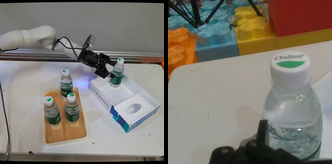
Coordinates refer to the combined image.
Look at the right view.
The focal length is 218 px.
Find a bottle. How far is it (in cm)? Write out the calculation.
Position in the image: (292, 115)
Opposite edges: (264, 105), (320, 105)
Size in pixels = 320 - 264 = 56 px
Actual size ≈ 5.0 cm
Distance from the camera = focal length × actual size / size in pixels = 218 × 5.0 / 56 = 19.5 cm
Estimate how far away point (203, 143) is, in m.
0.337
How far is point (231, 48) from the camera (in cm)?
78.5
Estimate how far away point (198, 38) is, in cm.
77.5
